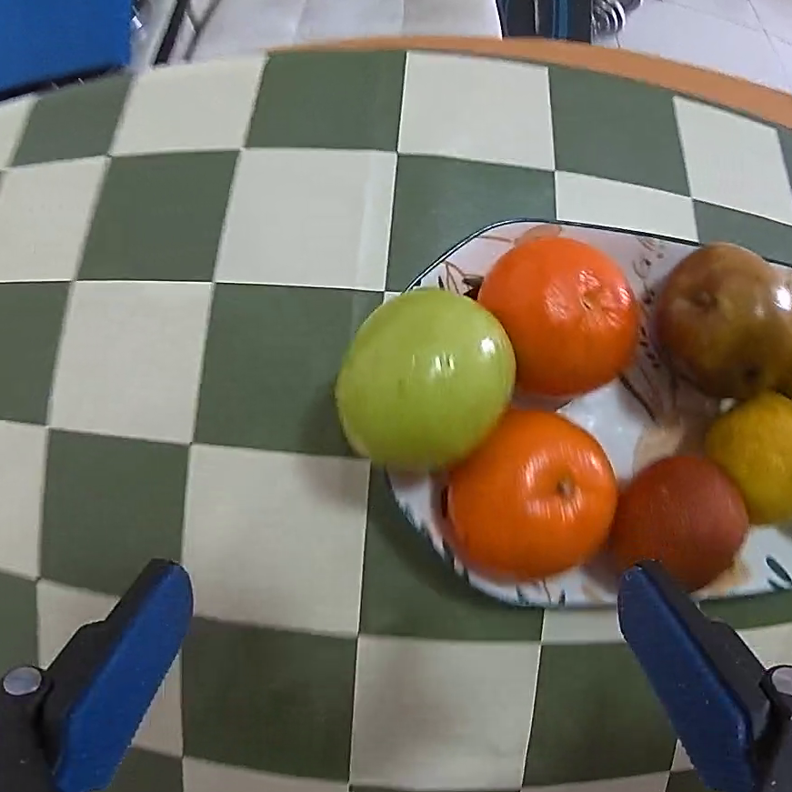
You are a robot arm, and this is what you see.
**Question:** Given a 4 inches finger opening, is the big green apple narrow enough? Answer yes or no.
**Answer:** Yes.

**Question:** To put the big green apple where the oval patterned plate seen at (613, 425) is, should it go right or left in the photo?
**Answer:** Right.

